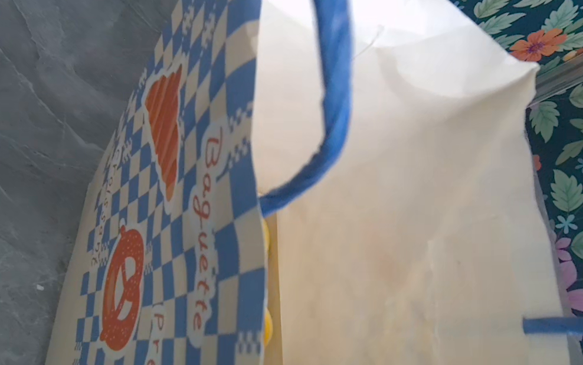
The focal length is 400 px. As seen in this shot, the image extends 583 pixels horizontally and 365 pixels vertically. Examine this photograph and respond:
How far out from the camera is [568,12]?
2.413 ft

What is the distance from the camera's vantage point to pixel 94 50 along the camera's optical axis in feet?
1.218

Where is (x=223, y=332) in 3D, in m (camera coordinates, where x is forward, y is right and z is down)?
(0.081, -0.015, 0.030)

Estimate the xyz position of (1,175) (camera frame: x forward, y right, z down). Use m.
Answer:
(0.287, -0.233, -0.006)

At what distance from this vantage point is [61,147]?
12.66 inches

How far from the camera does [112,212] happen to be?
185 mm

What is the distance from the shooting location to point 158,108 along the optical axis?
0.487 feet

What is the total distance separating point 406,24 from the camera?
18.6cm

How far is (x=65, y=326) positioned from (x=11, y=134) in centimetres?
17.2

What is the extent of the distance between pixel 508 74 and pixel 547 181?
0.719 metres

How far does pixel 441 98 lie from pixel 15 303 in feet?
1.025

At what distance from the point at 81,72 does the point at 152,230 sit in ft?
0.960

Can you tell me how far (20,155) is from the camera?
300 mm

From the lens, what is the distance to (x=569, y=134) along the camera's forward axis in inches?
33.33

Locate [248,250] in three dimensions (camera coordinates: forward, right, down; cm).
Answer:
(8.1, -1.0, 1.3)

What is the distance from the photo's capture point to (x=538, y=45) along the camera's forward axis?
0.812m

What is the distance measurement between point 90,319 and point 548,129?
3.026 ft

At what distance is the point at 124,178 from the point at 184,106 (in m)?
0.073
